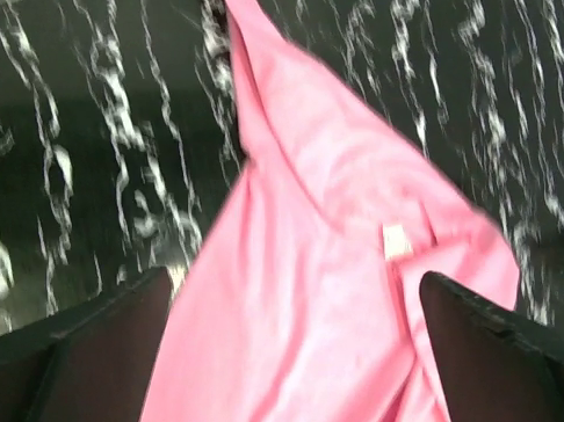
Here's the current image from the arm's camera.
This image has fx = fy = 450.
How far is the point at (x=121, y=195) from where the picture was taken in metres? Return JSON.
Answer: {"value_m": 0.378}
Tell me the distance between the camera and the point at (x=233, y=326). [metres] Return JSON.
Answer: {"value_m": 0.404}
Between the point at (x=30, y=36) and the point at (x=446, y=51), which is further from where the shot was taken? Return JSON.
Answer: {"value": "point at (x=446, y=51)"}
What's the 3D distance the point at (x=455, y=20) to the point at (x=233, y=326) in metres? Return JSON.
Answer: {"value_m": 0.452}
Tell me the distance between the camera and the point at (x=470, y=385). [metres] Return JSON.
Answer: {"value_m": 0.105}
